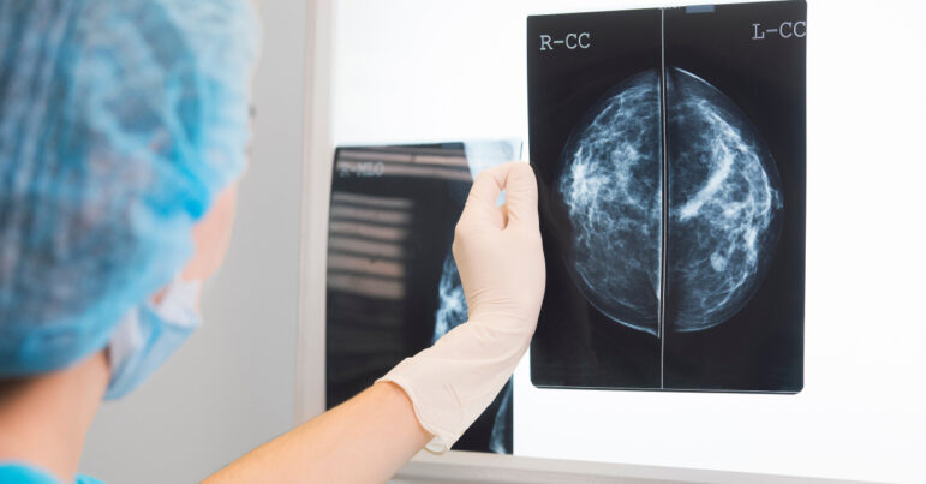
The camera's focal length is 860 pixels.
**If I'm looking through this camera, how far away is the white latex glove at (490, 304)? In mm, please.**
691 mm

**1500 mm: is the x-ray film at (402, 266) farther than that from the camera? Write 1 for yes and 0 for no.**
0

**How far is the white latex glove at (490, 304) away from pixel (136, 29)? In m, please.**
0.36 m

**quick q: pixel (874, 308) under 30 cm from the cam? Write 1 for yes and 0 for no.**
0

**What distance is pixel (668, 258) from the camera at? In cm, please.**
70 cm

